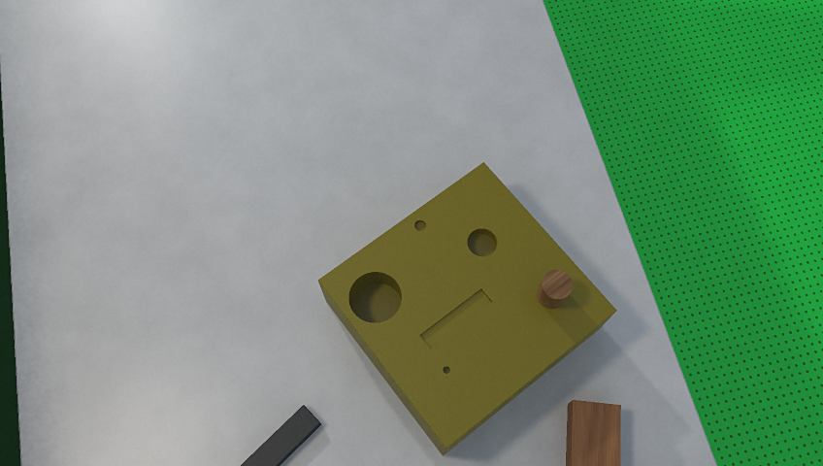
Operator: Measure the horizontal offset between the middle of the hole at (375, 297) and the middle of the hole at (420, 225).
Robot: approx. 80 mm
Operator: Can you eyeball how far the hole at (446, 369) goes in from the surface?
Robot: approx. 6 mm
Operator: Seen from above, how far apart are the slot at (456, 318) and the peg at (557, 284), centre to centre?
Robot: approx. 88 mm
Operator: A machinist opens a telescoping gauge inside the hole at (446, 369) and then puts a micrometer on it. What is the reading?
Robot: approx. 6 mm
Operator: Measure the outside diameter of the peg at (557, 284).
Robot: approx. 26 mm
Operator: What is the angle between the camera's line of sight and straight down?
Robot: approx. 21 deg
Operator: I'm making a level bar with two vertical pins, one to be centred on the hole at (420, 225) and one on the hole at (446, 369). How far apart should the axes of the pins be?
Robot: approx. 136 mm
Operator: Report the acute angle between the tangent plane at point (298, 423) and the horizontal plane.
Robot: approx. 0 deg
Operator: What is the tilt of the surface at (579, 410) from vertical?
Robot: approx. 90 deg
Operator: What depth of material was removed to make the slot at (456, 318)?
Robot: approx. 4 mm
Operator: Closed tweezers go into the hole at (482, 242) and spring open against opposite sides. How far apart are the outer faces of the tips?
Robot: approx. 28 mm
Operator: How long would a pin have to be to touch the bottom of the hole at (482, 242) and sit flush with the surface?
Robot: approx. 14 mm
